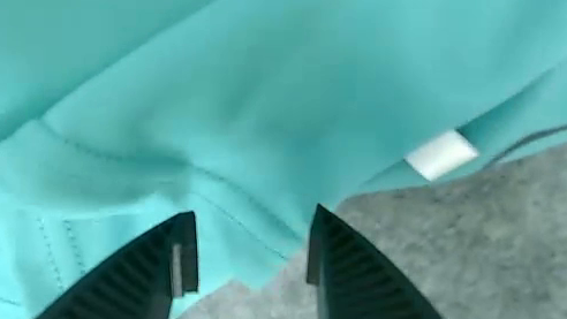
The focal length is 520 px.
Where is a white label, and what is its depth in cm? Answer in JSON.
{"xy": [439, 153], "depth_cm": 13.3}
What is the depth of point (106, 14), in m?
0.125
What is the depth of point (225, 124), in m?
0.132
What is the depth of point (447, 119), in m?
0.129
